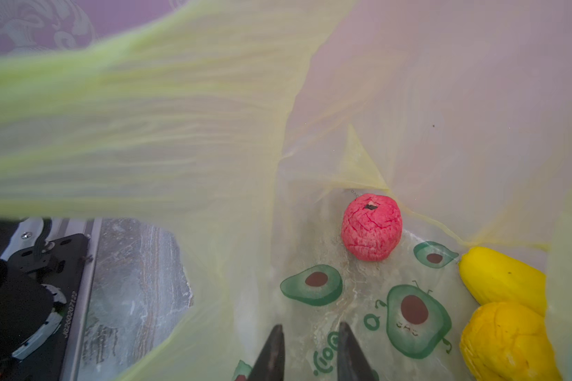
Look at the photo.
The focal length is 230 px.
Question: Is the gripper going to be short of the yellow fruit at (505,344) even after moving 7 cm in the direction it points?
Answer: Nope

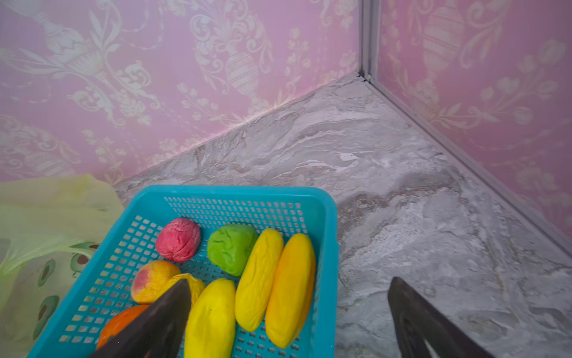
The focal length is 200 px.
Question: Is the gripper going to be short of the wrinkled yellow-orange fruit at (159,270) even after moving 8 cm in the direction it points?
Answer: Yep

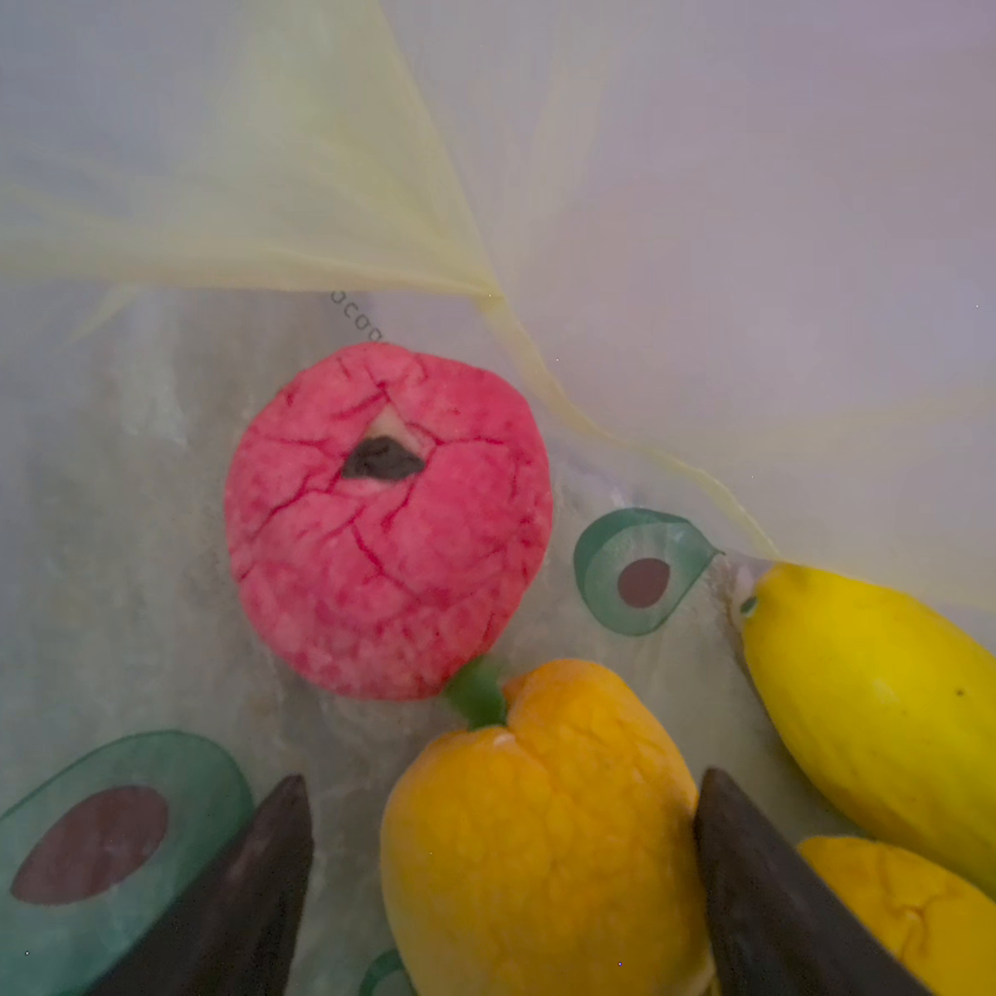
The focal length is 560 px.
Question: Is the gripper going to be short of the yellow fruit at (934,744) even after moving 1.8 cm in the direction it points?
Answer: Yep

